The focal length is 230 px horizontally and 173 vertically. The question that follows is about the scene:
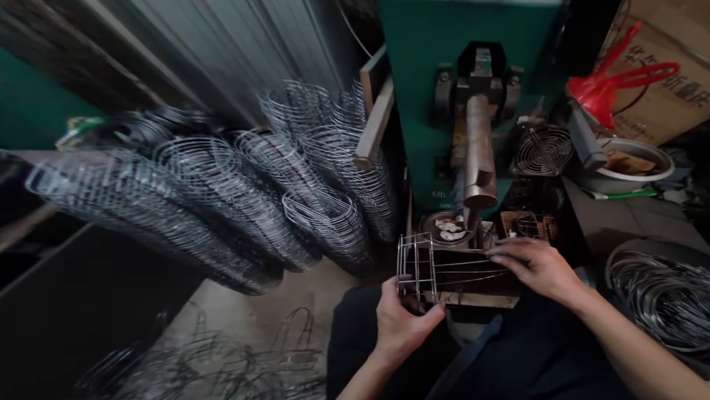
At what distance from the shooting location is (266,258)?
1.10 metres

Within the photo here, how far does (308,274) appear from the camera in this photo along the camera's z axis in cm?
114.6

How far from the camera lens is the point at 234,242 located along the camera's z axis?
97.5cm

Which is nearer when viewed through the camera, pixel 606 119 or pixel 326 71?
pixel 606 119

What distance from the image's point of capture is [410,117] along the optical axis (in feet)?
1.85

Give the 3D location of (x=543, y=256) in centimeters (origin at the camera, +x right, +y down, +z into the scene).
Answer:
(22.5, 9.1, 22.0)

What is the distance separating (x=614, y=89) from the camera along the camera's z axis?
0.37 metres

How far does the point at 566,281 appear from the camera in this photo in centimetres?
19.9

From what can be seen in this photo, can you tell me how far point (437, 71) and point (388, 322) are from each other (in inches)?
22.23

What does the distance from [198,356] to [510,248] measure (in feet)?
3.48

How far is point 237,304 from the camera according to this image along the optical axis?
1.14 metres

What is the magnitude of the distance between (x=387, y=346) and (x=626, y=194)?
1022 mm

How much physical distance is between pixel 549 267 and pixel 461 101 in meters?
0.41

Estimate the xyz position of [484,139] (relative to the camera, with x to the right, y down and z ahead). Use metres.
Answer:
(0.180, -0.118, 0.303)

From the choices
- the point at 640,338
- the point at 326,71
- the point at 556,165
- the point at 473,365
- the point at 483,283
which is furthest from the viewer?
the point at 326,71

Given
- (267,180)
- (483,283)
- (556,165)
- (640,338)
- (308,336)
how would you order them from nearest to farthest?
(640,338) → (556,165) → (267,180) → (483,283) → (308,336)

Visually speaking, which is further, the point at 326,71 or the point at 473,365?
the point at 326,71

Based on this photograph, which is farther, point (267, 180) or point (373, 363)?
point (267, 180)

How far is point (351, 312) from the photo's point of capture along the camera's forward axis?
1.412 feet

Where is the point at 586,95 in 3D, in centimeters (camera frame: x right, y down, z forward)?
(48.2, -31.1, 38.8)

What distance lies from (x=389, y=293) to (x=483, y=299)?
608mm

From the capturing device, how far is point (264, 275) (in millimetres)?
1115

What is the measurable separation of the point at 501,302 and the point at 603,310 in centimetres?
60.6
